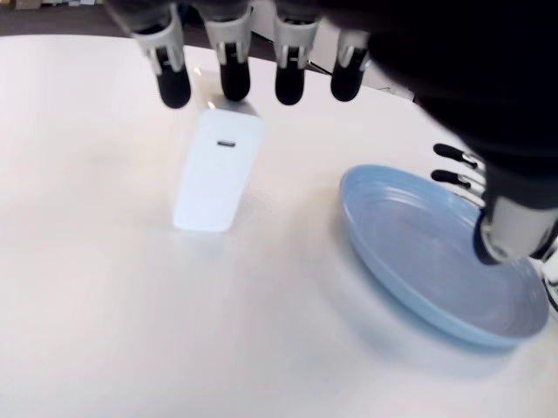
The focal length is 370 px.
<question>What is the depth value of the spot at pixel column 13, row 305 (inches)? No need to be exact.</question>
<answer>~4 inches</answer>
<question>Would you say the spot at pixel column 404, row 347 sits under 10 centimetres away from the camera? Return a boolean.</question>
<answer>False</answer>
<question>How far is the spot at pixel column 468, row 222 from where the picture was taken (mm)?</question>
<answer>~257 millimetres</answer>
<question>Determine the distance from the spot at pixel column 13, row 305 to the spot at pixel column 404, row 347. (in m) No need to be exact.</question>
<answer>~0.16 metres</answer>
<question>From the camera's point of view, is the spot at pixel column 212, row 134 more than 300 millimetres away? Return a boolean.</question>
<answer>False</answer>
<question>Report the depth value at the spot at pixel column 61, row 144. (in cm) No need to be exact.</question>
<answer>~18 centimetres</answer>
